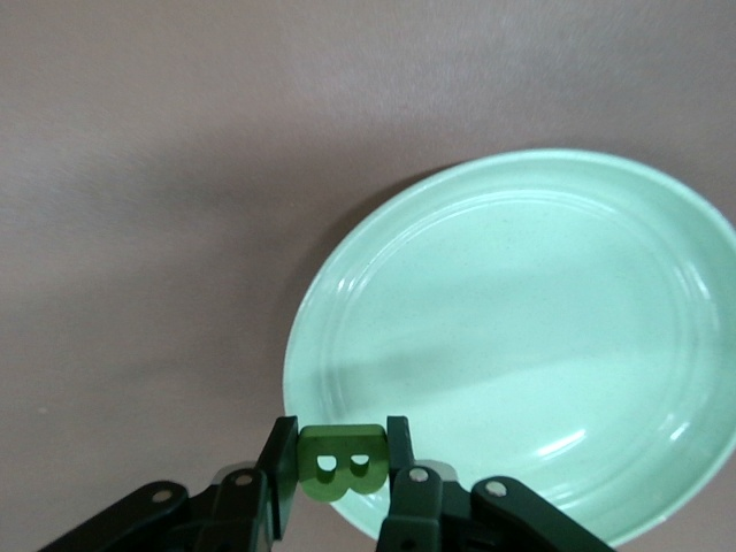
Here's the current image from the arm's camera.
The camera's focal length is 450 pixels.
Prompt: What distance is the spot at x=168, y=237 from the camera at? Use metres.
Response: 0.190 meters.

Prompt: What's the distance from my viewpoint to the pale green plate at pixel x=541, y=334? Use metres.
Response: 0.201 meters.

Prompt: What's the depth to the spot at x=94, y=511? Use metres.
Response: 0.238 meters.

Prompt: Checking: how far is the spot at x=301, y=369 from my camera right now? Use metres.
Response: 0.183 meters.

